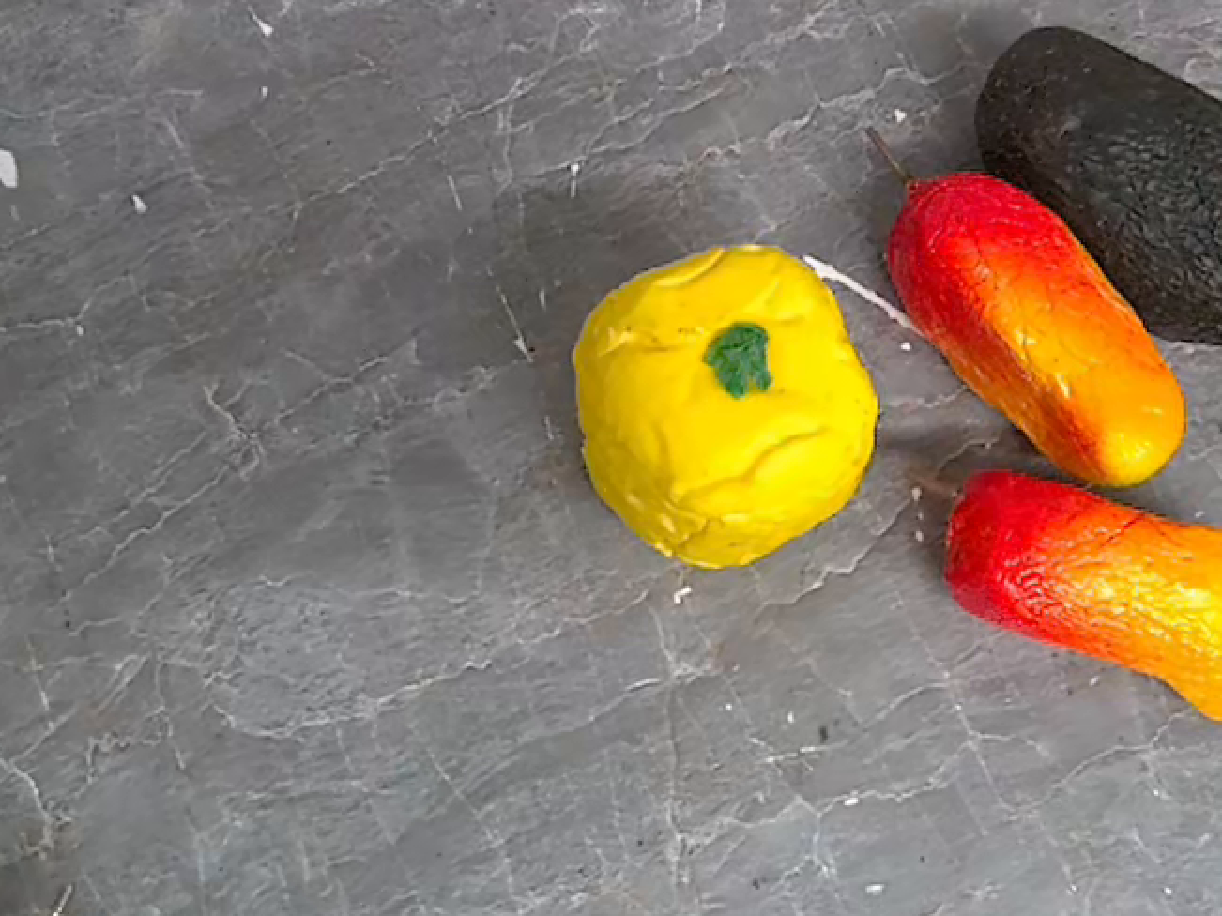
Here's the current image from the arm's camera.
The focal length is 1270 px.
If the robot visits the round bumpy yellow plastic fruit located at (716, 365) first and then the red-to-yellow mango-shaped plastic fruit located at (1091, 575), which way does it travel between them, left or right?
right
Would the red-to-yellow mango-shaped plastic fruit located at (1091, 575) have a bigger row number than the round bumpy yellow plastic fruit located at (716, 365) in an image array where row 0 is the top?
yes
Suppose the round bumpy yellow plastic fruit located at (716, 365) gets carried past the red-to-yellow mango-shaped plastic fruit located at (1091, 575) to its far side. Would it go left or right across the image?
right
